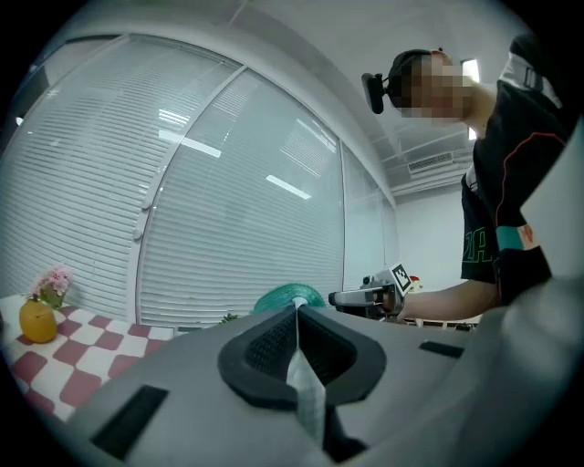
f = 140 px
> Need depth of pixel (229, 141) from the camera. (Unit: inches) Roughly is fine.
That's 21 in.
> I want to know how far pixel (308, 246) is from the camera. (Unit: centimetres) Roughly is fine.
It's about 76 cm away.
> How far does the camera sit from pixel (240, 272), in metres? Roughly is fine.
About 0.52 m from the camera.
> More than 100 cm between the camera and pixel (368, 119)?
yep
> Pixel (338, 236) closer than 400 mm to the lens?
nope
